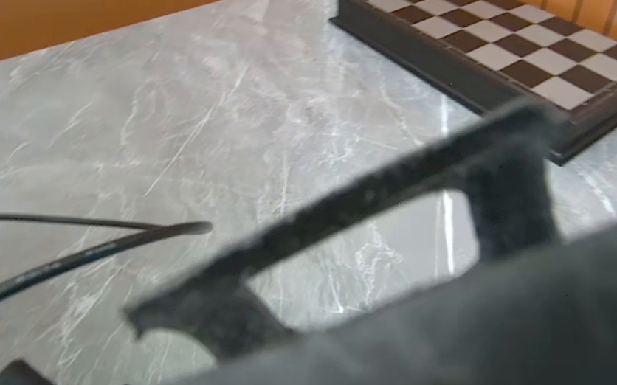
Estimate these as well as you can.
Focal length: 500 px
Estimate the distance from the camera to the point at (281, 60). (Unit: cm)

50.9 centimetres.

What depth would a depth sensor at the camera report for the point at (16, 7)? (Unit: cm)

54.4 centimetres.

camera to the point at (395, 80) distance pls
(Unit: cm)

47.6 centimetres.

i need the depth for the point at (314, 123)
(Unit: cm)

42.8 centimetres.

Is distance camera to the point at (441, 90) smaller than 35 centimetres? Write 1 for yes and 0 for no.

0

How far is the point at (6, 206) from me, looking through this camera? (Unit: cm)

36.8 centimetres.

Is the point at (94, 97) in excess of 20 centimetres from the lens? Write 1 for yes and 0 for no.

1

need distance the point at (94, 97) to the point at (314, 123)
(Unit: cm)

20.4 centimetres.

